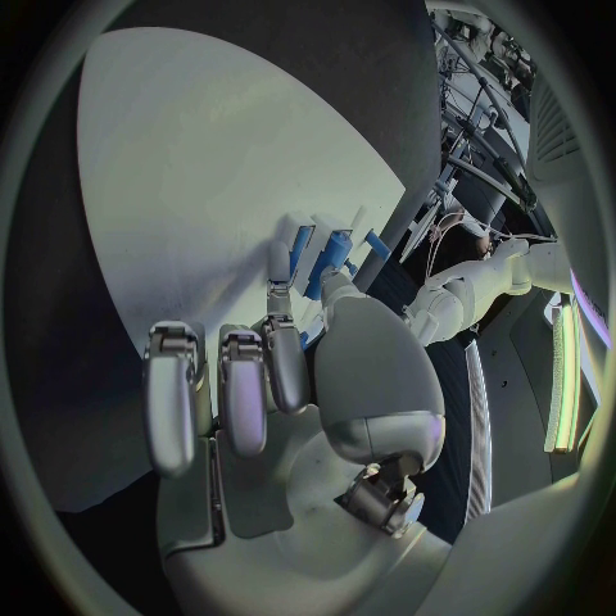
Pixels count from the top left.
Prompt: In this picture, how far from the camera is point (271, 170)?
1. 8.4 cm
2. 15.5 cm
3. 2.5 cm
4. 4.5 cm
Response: 1

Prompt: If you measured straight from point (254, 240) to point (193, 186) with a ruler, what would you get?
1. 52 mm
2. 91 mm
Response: 1

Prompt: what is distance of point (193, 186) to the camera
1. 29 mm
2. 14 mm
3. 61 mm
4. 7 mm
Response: 3

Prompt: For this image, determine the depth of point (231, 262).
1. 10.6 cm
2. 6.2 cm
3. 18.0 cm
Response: 1

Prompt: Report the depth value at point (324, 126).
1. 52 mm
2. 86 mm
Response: 2

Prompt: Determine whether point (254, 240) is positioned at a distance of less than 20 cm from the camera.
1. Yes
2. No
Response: 1

